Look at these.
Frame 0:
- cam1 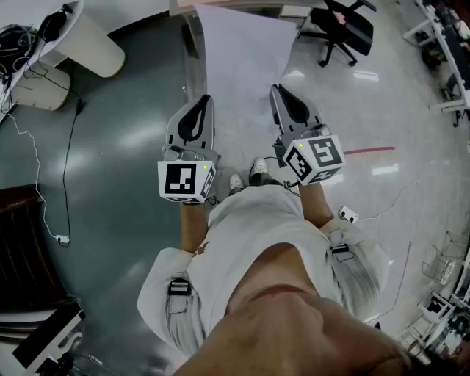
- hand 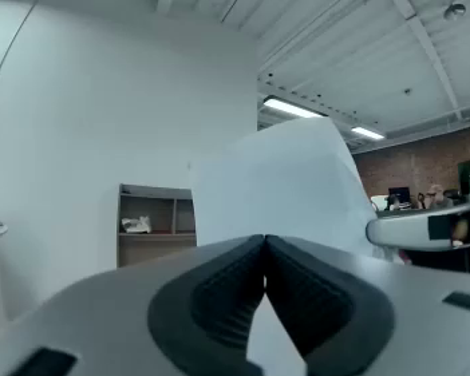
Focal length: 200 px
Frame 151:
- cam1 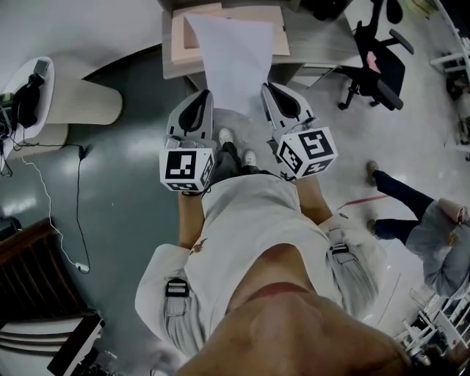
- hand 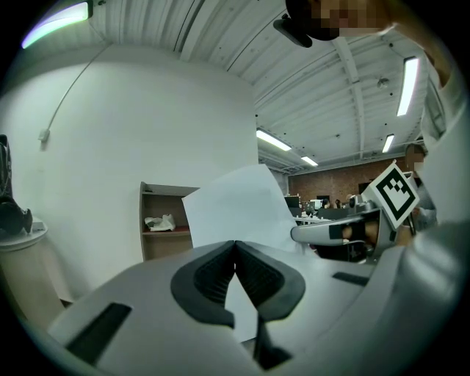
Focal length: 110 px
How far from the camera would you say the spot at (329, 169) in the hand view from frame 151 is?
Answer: 3.99 metres.
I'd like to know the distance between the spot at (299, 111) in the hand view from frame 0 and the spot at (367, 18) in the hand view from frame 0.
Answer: 1.46 metres.
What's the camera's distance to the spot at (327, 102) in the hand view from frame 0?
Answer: 3.02 metres.
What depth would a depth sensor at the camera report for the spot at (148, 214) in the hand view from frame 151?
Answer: 0.57 metres.
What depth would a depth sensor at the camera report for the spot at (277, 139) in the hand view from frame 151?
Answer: 2.10 metres.
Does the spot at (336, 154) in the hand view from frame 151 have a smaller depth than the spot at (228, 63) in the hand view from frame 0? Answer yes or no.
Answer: No.
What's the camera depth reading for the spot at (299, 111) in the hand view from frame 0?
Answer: 2.52 metres.
